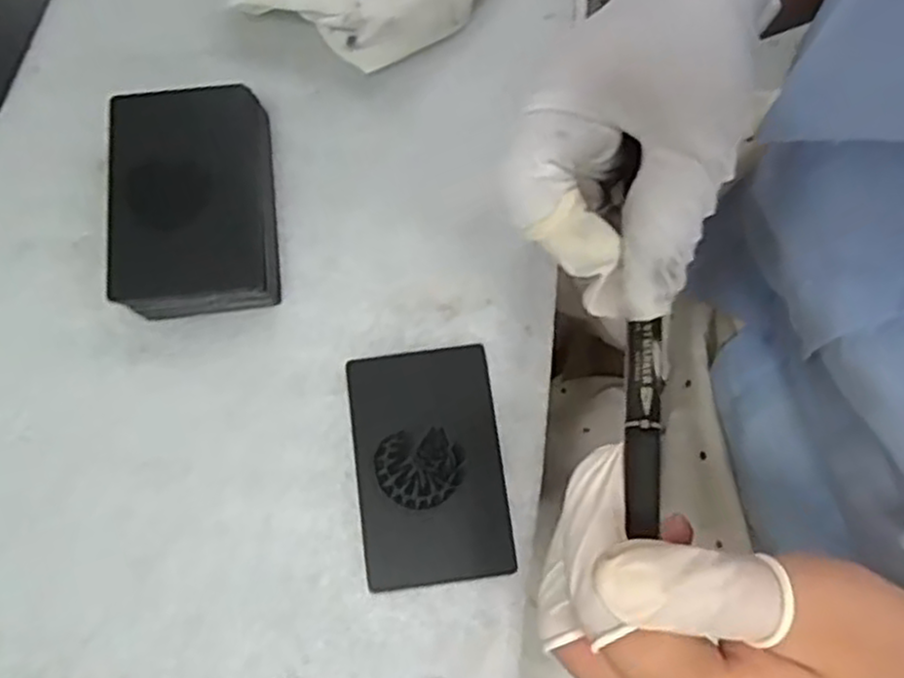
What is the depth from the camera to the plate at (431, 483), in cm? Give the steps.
Edge pixels: (410, 352), (444, 583)
True size parallel to the image plane ≈ 8.5 cm
Size in the image = sqrt((444 - 410)^2 + (583 - 352)^2) = 233 px
Focal length ≈ 760 px
Depth = focal length * true size / size in the image = 760 * 8.5 / 233 = 27.7 cm
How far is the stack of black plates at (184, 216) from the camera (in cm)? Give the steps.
Edge pixels: (194, 87), (193, 315)
True size parallel to the image plane ≈ 8.8 cm
Size in the image = sqrt((194 - 193)^2 + (315 - 87)^2) = 228 px
Depth = focal length * true size / size in the image = 760 * 8.8 / 228 = 29.3 cm
